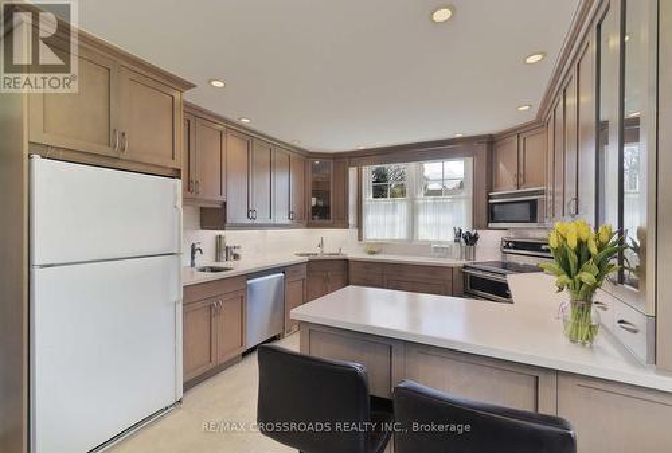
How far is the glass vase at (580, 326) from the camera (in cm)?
112.9
